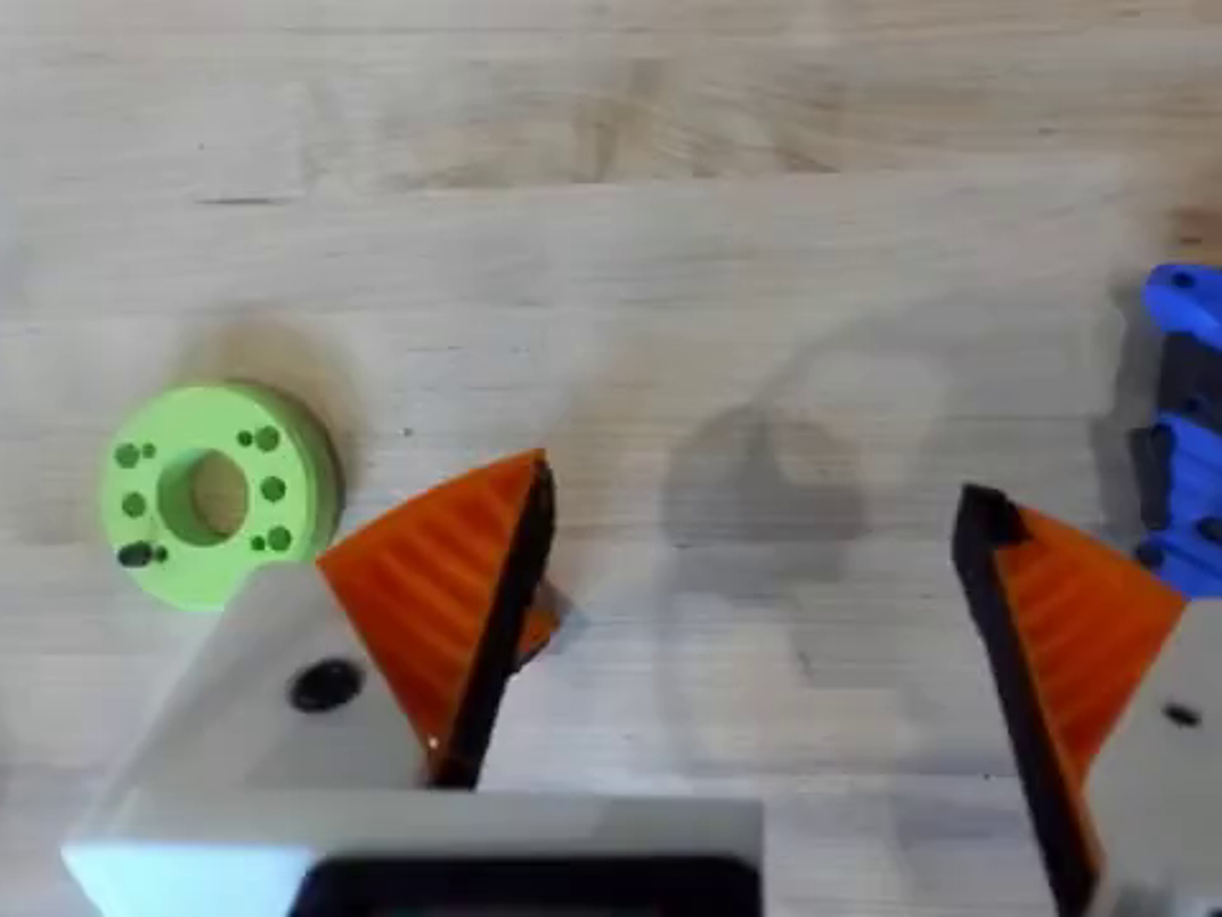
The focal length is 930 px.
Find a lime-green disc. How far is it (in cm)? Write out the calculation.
Pixel: (187, 561)
Edge pixels: (113, 546), (318, 429)
Size in the image = √((318 − 113)² + (546 − 429)²) = 236 px
True size ≈ 9.0 cm
Distance from the camera = focal length × true size ÷ size in the image = 930 × 9.0 ÷ 236 = 35.5 cm
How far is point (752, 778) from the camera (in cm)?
35.4
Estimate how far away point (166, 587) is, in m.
0.35
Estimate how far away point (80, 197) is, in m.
0.38
